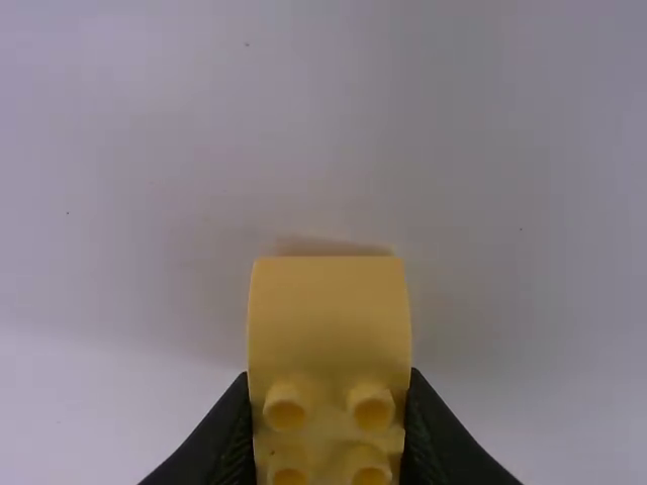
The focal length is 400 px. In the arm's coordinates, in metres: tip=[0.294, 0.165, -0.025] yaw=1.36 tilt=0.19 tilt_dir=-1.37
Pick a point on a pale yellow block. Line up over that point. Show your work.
Pale yellow block: at (329, 325)
Spot straight below the gripper: (327, 392)
Offset right in the image ≈ 0.001 m
Offset up in the image ≈ 0.027 m
Image right, in the arm's axes = (cos(yaw), sin(yaw)) = (cos(1.36), sin(1.36)) = (0.209, 0.978)
Image up, in the arm's axes = (-sin(yaw), cos(yaw)) = (-0.978, 0.209)
Move = offset right * image right + offset up * image up = 0.001 * (0.209, 0.978) + 0.027 * (-0.978, 0.209) = (-0.026, 0.007) m
Goal = tip + move = (0.294, 0.165) + (-0.026, 0.007) = (0.268, 0.172) m
Distance to move = sqrt((-0.026)^2 + 0.007^2) = 0.027 m
Lined up before the move (within 0.02 m)? 0.027 >= 0.02, so no
